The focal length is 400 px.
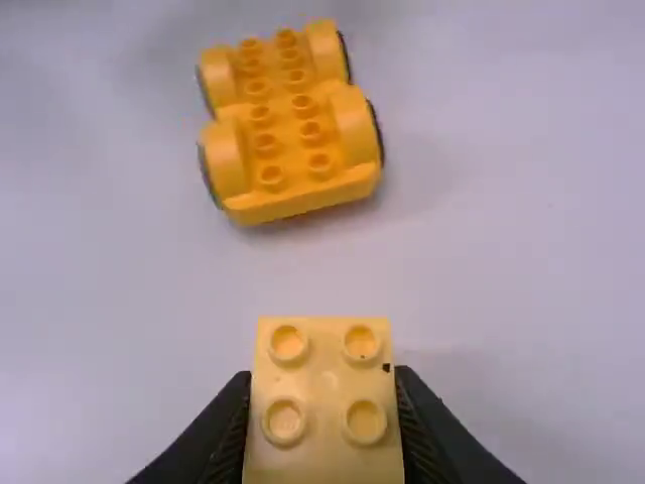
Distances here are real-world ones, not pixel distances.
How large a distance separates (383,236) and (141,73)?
171 millimetres

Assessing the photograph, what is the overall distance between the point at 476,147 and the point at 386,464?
0.120 metres

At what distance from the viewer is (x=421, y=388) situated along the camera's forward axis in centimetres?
7.9

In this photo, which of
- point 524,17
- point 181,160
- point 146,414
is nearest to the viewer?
point 146,414

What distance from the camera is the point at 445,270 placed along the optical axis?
12.7 centimetres

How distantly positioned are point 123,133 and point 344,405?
170 millimetres

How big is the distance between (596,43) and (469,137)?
0.273ft

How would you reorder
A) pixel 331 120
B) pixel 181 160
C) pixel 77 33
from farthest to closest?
pixel 77 33, pixel 181 160, pixel 331 120

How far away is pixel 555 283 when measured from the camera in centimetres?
12.0

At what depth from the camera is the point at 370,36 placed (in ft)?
0.666

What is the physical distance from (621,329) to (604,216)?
4.0cm

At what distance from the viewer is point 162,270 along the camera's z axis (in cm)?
14.3

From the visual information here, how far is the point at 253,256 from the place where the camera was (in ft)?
0.461

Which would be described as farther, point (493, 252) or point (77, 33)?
point (77, 33)

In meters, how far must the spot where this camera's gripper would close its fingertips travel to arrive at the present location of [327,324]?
0.016

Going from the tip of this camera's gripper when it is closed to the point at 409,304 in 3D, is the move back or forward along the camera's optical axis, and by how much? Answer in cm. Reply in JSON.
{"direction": "forward", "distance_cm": 2.8}

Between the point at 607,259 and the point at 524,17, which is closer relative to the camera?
the point at 607,259

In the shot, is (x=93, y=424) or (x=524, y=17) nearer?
(x=93, y=424)

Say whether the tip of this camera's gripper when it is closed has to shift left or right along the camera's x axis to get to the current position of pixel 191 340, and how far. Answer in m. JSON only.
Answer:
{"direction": "left", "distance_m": 0.043}

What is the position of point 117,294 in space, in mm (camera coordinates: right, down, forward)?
(-74, 17, 140)

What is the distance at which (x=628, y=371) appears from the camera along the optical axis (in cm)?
10.4

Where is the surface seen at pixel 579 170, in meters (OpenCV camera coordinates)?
(0.092, -0.027, 0.141)

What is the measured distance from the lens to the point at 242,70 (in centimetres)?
16.2

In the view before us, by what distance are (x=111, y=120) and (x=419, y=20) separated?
16.6cm

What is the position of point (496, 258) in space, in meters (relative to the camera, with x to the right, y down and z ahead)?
(0.056, 0.004, 0.127)

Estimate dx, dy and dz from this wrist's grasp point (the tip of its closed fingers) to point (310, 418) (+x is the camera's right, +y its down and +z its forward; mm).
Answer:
(-3, 2, -11)

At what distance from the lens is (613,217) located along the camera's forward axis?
0.129 m
